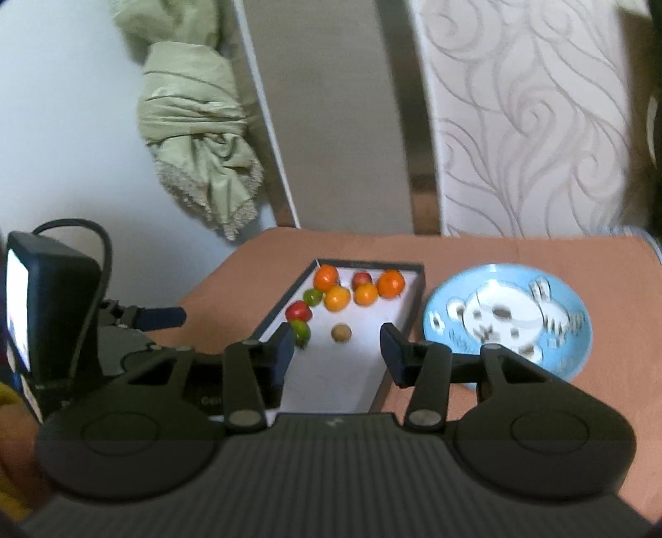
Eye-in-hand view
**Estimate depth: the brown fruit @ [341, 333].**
The z-distance from the camera to the brown fruit @ [341, 333] is 36.8cm.

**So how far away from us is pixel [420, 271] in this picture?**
In this image, the depth of pixel [420, 271] is roughly 41.2cm.

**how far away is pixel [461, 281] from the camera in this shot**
The z-distance from the camera to pixel [461, 281] is 38.2cm.

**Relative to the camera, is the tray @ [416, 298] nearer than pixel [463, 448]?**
No

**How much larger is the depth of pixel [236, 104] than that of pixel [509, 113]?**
In this image, pixel [236, 104] is behind pixel [509, 113] by roughly 11.4cm.

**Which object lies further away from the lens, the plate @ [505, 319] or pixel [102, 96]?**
Depth comparison of the plate @ [505, 319] and pixel [102, 96]: the farther is pixel [102, 96].

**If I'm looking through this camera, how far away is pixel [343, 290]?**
The depth of pixel [343, 290] is 42.2cm.

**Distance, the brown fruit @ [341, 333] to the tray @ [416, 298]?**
The real-world distance between the brown fruit @ [341, 333] and the tray @ [416, 298] is approximately 10.1cm.

